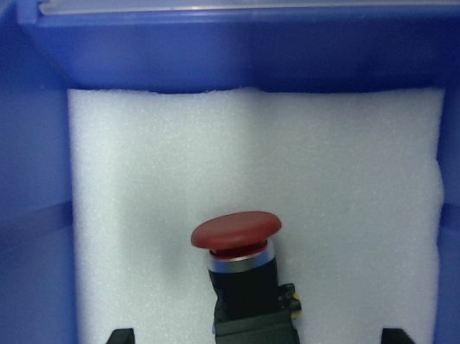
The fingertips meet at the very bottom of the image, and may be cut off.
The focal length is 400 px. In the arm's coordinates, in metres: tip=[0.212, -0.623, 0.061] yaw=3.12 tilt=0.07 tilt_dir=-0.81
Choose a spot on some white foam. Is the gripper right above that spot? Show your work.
White foam: pixel (343, 165)
Going straight down, the gripper lands at: (261, 332)
Error right in the image ≈ 0.039 m
Error up in the image ≈ 0.068 m
Image right, in the arm's axes = (cos(yaw), sin(yaw)) = (cos(3.12), sin(3.12)) = (-1.000, 0.022)
Image up, in the arm's axes = (-sin(yaw), cos(yaw)) = (-0.022, -1.000)
Move = error right × image right + error up × image up = 0.039 × (-1.000, 0.022) + 0.068 × (-0.022, -1.000) = (-0.040, -0.067) m
New position = tip + move = (0.212, -0.623) + (-0.040, -0.067) = (0.172, -0.690) m
Length of the move = √((-0.040)² + (-0.067)²) = 0.078 m
Lined up (within 0.02 m)? 0.078 ≥ 0.02, so no
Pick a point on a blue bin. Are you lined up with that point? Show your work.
Blue bin: pixel (16, 55)
Going straight down, the gripper lands at: (261, 332)
Error right in the image ≈ -0.089 m
Error up in the image ≈ 0.110 m
Image right, in the arm's axes = (cos(yaw), sin(yaw)) = (cos(3.12), sin(3.12)) = (-1.000, 0.022)
Image up, in the arm's axes = (-sin(yaw), cos(yaw)) = (-0.022, -1.000)
Move = error right × image right + error up × image up = -0.089 × (-1.000, 0.022) + 0.110 × (-0.022, -1.000) = (0.087, -0.112) m
New position = tip + move = (0.212, -0.623) + (0.087, -0.112) = (0.299, -0.735) m
Length of the move = √(0.087² + (-0.112)²) = 0.142 m
Lined up (within 0.02 m)? 0.142 ≥ 0.02, so no
